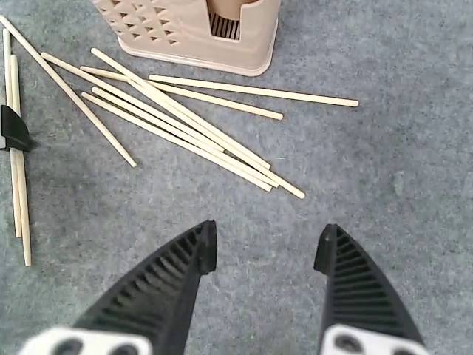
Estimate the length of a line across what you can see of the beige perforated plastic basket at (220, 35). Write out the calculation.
Actual size ≈ 13.6 cm
Edge pixels: (118, 38), (274, 38)
Size in the image = 274 - 118 = 156 px
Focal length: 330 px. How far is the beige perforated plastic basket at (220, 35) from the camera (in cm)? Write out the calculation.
Depth = focal length * actual size / size in the image = 330 * 13.6 / 156 = 28.8 cm
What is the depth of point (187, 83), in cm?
30.9
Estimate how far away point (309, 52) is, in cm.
31.8
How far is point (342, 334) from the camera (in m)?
0.075
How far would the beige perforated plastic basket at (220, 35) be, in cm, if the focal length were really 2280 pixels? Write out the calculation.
Depth = focal length * actual size / size in the image = 2280 * 13.6 / 156 = 198.8 cm
